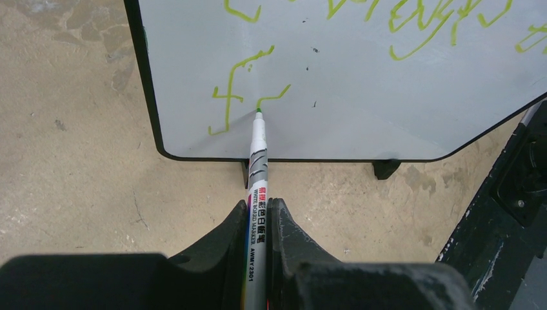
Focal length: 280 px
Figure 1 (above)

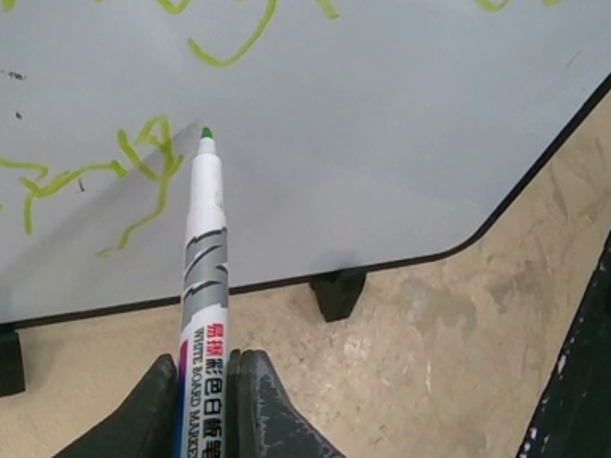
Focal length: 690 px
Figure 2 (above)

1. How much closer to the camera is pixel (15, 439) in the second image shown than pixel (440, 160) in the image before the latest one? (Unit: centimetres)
8.5cm
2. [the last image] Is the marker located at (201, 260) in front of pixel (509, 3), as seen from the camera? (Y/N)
Y
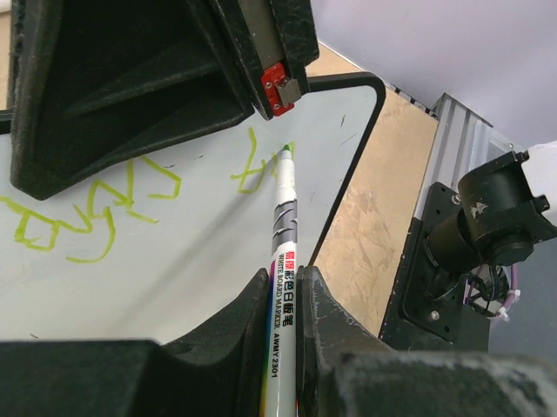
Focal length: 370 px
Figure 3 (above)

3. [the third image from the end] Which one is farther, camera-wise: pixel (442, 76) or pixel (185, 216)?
pixel (185, 216)
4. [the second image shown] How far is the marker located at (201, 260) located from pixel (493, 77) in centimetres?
12.7cm
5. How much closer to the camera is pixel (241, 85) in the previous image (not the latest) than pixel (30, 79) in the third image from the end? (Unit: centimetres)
4.0cm
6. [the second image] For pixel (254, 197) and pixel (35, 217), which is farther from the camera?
pixel (254, 197)
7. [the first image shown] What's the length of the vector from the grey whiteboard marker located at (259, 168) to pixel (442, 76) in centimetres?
13.6cm
